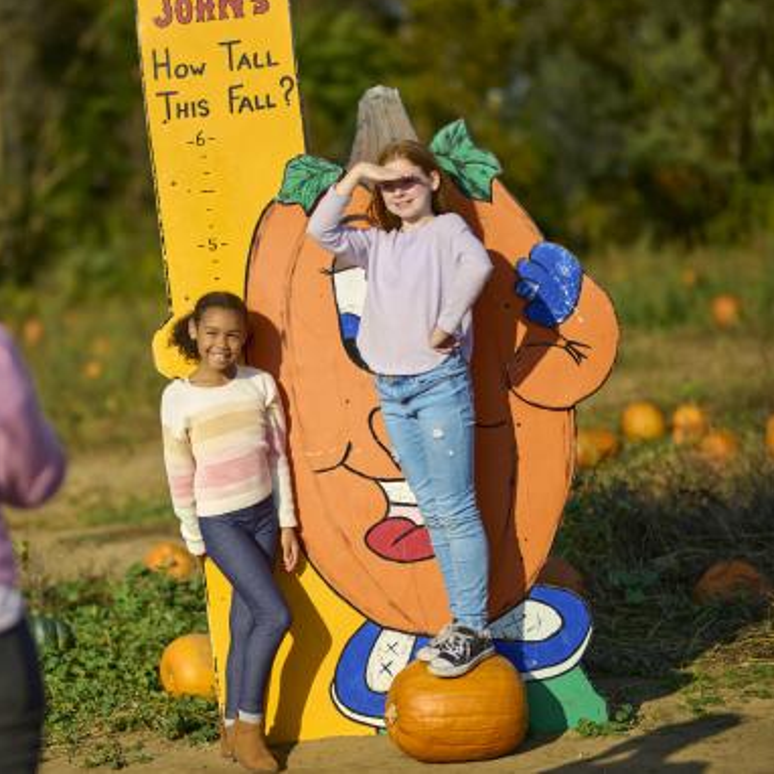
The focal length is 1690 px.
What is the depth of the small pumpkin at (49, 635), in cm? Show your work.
Edge pixels: (32, 633), (72, 633)
Actual size ≈ 15.7 cm
Apparent size = 72 - 32 = 40 px
Distance from the camera = focal length × actual size / apparent size = 1690 × 15.7 / 40 = 663.3 cm
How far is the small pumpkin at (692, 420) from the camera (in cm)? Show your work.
Edge pixels: (690, 402), (690, 442)
Actual size ≈ 21.0 cm
Apparent size = 442 - 402 = 40 px
Distance from the camera = focal length × actual size / apparent size = 1690 × 21.0 / 40 = 887.2 cm
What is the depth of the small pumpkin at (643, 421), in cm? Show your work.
Edge pixels: (620, 421), (666, 421)
Actual size ≈ 25.8 cm
Apparent size = 666 - 620 = 46 px
Distance from the camera = focal length × actual size / apparent size = 1690 × 25.8 / 46 = 947.9 cm
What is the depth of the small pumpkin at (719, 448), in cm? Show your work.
Edge pixels: (698, 446), (739, 446)
Actual size ≈ 19.8 cm
Apparent size = 739 - 698 = 41 px
Distance from the camera = focal length × actual size / apparent size = 1690 × 19.8 / 41 = 816.1 cm
